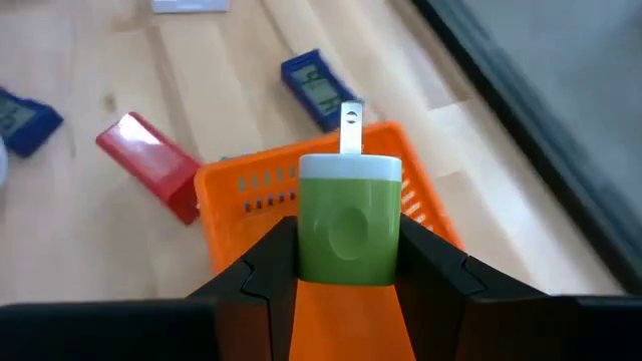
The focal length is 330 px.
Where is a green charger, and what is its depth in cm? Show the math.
Position in the image: (348, 179)
Endpoints: (299, 191), (399, 194)
Size in the image = sqrt((399 - 299)^2 + (194 - 191)^2) = 100 px
True size ≈ 2.8 cm
Depth = focal length * true size / size in the image = 330 * 2.8 / 100 = 9.2 cm
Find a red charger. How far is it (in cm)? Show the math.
Position in the image: (152, 158)
Endpoints: (142, 182), (176, 145)
Size in the image = sqrt((176 - 142)^2 + (182 - 145)^2) = 50 px
True size ≈ 2.6 cm
Depth = focal length * true size / size in the image = 330 * 2.6 / 50 = 17.2 cm
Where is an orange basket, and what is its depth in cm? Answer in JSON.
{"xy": [348, 320], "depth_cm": 19.3}
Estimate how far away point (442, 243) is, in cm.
8.2
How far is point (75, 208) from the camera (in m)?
0.21
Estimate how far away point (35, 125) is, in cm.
20.7
